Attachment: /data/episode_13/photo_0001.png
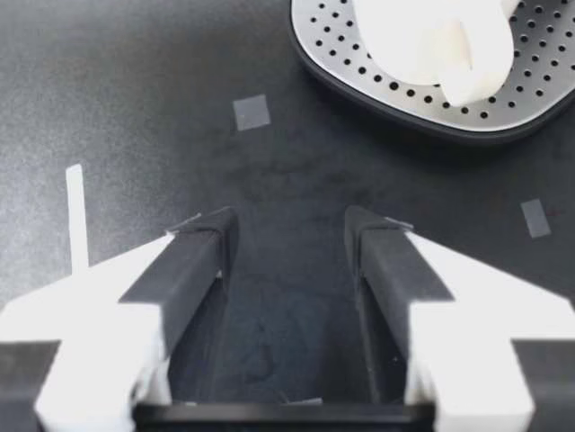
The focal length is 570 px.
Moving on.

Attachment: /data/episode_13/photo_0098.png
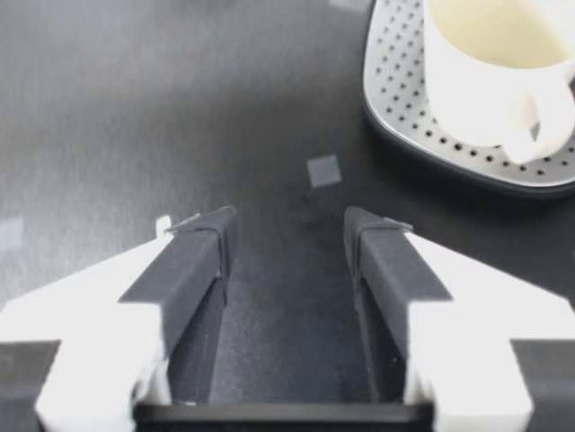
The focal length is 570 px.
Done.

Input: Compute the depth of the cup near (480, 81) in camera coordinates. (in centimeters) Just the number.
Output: 25.6
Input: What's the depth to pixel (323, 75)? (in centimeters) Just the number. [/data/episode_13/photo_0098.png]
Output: 39.1
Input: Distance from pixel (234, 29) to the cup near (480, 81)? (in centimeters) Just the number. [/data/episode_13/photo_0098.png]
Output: 21.5
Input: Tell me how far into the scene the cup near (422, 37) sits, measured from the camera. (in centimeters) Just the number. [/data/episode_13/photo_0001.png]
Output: 23.1
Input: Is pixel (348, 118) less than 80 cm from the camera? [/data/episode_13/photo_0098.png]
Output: Yep
